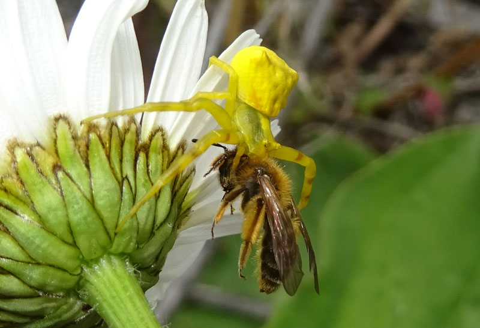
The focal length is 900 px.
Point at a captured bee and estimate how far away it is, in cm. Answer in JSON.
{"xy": [267, 216], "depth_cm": 6.4}
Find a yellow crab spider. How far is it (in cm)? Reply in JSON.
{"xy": [237, 116], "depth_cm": 6.7}
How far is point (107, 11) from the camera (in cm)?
6.1
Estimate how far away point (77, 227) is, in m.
0.059
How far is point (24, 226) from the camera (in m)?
0.059
